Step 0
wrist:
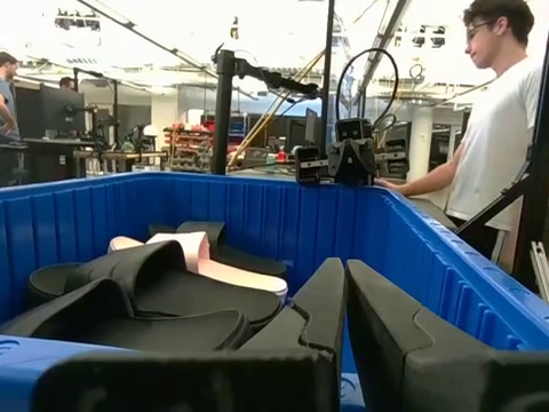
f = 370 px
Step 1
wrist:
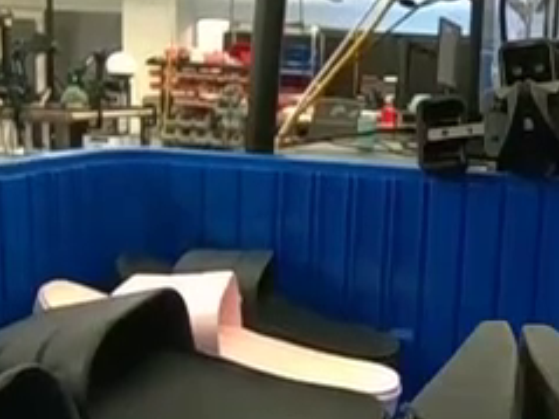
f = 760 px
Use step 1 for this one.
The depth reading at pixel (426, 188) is 62 cm.
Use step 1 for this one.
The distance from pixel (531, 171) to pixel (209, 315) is 28 cm.
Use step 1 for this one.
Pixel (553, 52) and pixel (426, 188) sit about 16 cm from each other.
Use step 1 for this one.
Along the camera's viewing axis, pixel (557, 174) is 59 cm out.
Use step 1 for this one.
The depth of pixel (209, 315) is 53 cm.
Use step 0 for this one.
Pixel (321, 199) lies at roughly 62 cm from the camera.
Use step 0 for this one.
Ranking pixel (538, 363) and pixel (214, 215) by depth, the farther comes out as pixel (214, 215).
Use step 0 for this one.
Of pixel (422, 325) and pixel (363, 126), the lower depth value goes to pixel (422, 325).
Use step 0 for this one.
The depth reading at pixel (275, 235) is 66 cm.
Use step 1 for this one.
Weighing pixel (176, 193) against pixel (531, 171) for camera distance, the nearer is pixel (531, 171).
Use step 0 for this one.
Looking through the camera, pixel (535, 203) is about 80 cm away.
